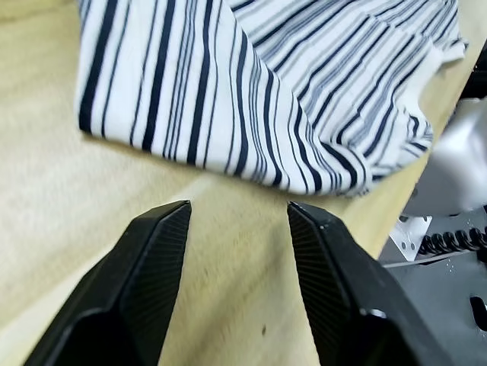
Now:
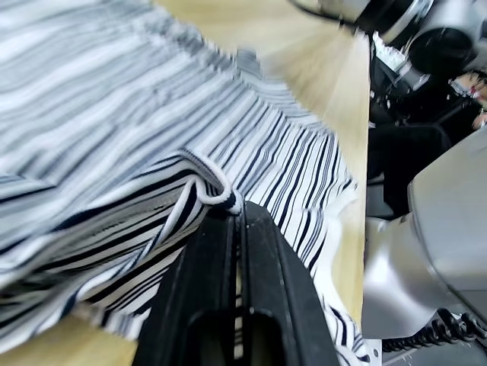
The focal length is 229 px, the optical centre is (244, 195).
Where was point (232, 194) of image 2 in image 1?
moved
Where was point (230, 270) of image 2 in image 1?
on the gripper
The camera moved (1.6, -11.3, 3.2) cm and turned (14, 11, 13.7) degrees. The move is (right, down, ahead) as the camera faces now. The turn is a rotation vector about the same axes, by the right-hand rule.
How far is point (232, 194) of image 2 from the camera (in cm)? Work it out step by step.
Same point in image 1: it moved, so can't triangulate
Depth ≈ 8.0 cm
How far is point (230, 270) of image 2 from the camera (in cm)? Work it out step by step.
Same point in image 1: it moves with the camera, so can't triangulate
Depth ≈ 6.1 cm
